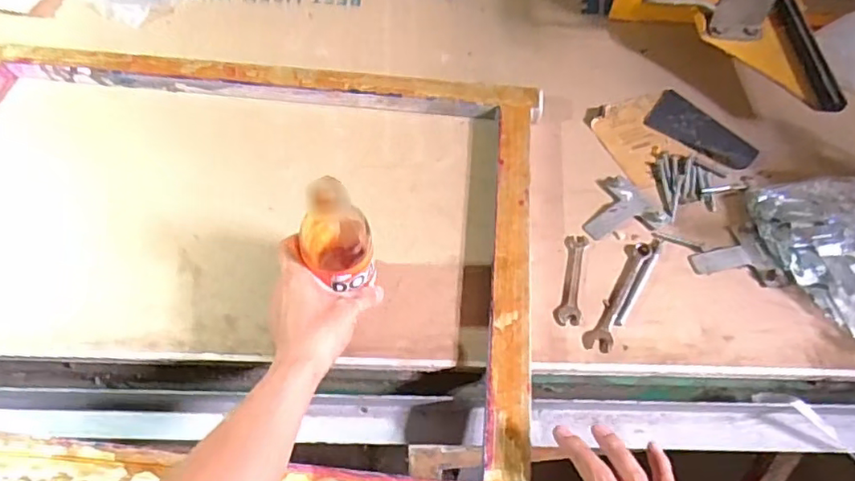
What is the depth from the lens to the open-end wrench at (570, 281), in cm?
61.6
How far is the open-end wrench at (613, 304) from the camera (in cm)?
60.7
